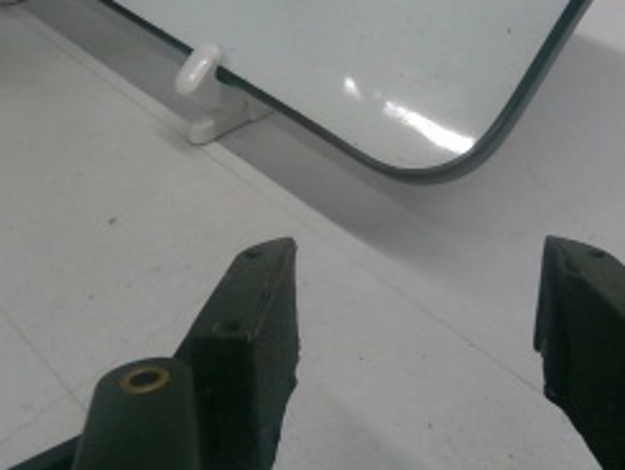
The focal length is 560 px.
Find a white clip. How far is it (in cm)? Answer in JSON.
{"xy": [233, 106], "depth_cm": 23.0}
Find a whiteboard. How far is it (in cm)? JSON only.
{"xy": [391, 39], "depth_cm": 18.7}
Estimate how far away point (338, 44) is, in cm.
19.4
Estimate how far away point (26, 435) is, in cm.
14.9
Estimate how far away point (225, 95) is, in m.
0.223
